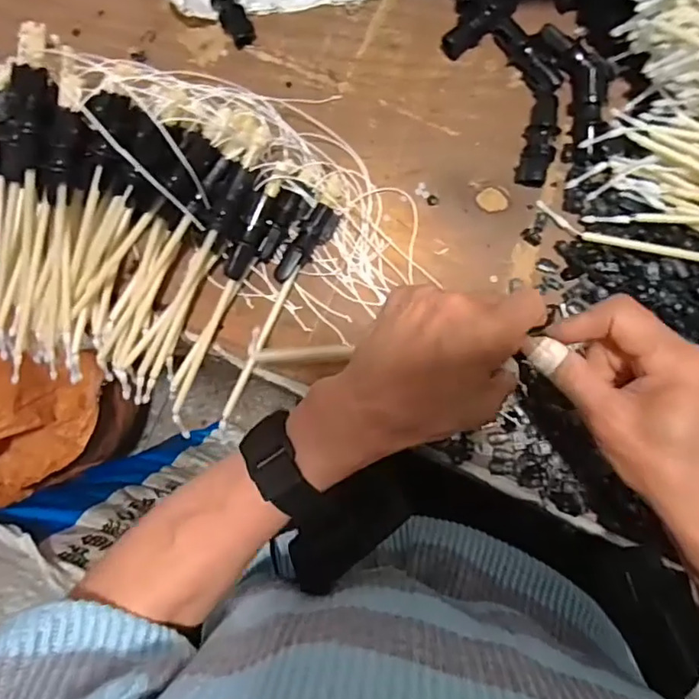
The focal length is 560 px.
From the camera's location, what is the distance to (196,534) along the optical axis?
289 millimetres

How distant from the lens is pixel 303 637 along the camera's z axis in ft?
0.77

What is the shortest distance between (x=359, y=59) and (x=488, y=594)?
0.41 m

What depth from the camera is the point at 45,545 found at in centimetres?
61.8

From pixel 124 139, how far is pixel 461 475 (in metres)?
0.32

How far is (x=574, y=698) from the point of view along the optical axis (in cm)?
24.2

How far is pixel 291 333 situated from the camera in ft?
1.43

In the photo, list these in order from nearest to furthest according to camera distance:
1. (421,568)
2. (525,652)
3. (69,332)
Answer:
(525,652) → (421,568) → (69,332)

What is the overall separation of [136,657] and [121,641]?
0.033ft

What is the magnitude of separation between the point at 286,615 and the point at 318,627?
2.9 cm

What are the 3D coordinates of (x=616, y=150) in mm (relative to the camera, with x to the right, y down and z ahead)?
(193, -145, 405)

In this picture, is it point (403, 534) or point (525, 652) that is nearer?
point (525, 652)

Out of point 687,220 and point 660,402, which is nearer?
point 660,402

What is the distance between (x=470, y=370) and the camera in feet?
0.92

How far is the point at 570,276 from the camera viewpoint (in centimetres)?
41.4

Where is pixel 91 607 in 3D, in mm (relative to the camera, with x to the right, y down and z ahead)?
(-124, 122, 273)

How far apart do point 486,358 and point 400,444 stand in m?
0.06

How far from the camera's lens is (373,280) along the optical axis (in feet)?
1.40

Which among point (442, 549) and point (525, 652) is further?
point (442, 549)

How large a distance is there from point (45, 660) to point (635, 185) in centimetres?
45.3

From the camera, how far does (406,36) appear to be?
44.3cm

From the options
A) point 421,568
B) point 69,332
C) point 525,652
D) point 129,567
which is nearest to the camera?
point 525,652

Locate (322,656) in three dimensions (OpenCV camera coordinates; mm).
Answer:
(-11, 118, 225)
